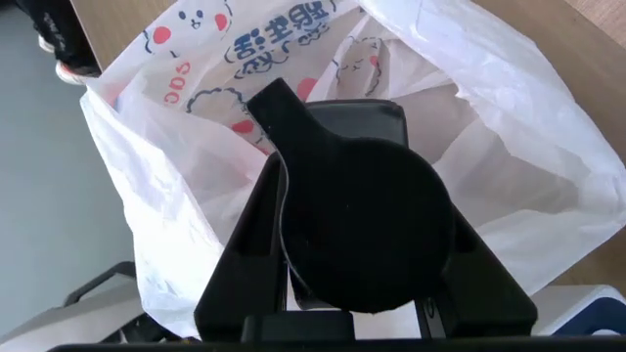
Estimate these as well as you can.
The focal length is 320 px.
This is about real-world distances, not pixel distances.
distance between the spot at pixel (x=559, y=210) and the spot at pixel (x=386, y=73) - 17.7 cm
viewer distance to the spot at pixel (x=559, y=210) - 19.2 cm
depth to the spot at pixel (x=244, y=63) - 27.7 cm
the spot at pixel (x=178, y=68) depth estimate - 21.9 cm
